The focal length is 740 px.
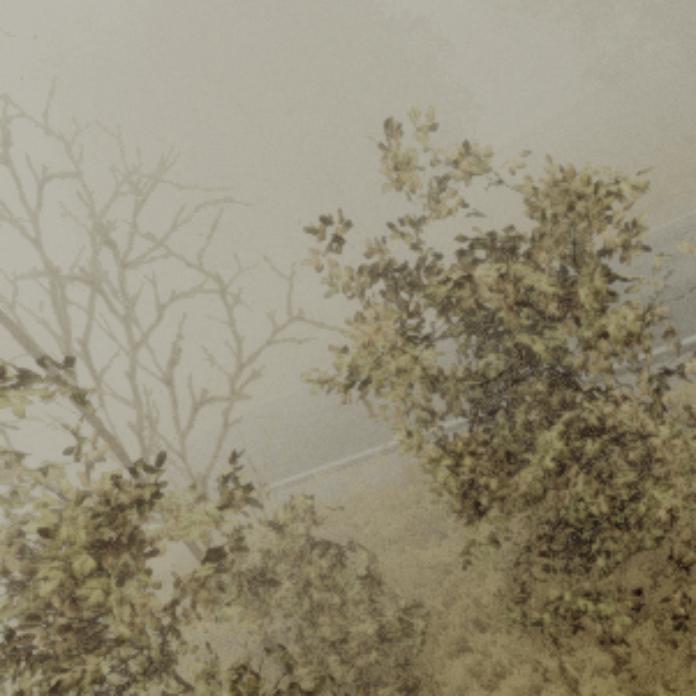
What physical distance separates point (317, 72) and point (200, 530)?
32.8 meters

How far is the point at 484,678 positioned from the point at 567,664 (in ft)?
3.76

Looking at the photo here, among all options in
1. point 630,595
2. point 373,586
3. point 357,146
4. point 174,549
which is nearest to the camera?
point 630,595

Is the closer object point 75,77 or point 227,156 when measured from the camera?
point 227,156

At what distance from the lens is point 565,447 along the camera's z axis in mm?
6032

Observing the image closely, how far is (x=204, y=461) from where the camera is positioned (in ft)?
80.5

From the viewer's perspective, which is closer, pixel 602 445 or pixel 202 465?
pixel 602 445

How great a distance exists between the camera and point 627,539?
6.57 meters

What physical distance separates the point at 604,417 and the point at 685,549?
59.7 inches

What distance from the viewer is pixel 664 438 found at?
6.58m

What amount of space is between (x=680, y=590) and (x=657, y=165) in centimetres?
2118

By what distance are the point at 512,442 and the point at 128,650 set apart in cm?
360

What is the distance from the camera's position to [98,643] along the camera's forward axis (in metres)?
5.10

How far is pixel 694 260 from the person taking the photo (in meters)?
15.0

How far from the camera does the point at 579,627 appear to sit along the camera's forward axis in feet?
23.4

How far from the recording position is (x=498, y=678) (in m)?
8.24

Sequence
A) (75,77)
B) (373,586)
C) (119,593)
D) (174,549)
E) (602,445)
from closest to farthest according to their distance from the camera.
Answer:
(119,593) < (602,445) < (373,586) < (174,549) < (75,77)

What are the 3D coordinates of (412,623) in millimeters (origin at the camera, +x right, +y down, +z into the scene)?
(826, 3497, 8952)
